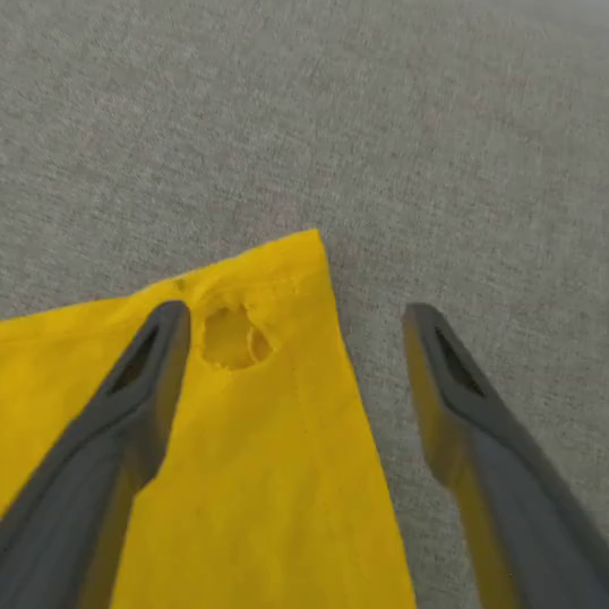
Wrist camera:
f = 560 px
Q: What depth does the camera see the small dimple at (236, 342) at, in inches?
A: 6 inches
